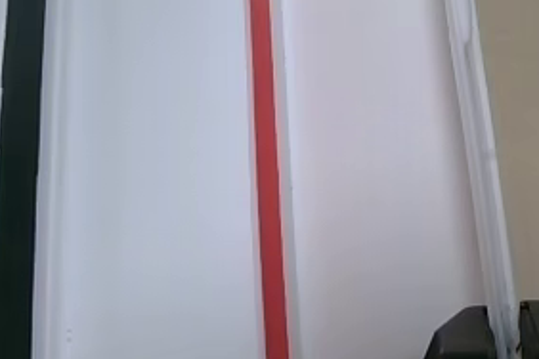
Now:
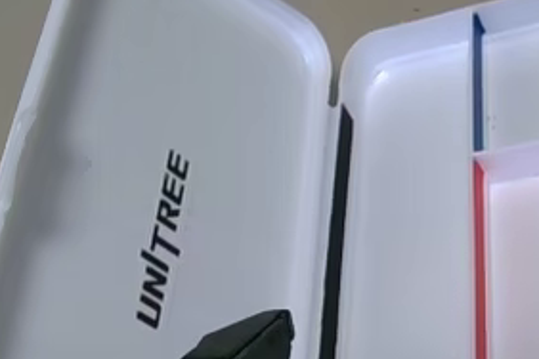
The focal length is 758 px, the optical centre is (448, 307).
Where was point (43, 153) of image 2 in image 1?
out of view
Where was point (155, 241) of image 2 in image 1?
out of view
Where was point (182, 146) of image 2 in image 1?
out of view
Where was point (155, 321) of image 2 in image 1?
out of view
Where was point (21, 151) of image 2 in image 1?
out of view
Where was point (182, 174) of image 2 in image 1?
out of view
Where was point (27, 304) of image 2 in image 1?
out of view
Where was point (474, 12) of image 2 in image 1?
out of view
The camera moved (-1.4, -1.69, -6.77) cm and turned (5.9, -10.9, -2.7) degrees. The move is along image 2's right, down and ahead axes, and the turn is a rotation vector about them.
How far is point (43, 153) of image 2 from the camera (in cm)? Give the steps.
Same point in image 1: out of view, so can't triangulate
Depth by eye ≈ 18.5 cm
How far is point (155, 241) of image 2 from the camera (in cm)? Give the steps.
Same point in image 1: out of view, so can't triangulate
Depth by eye ≈ 20.1 cm
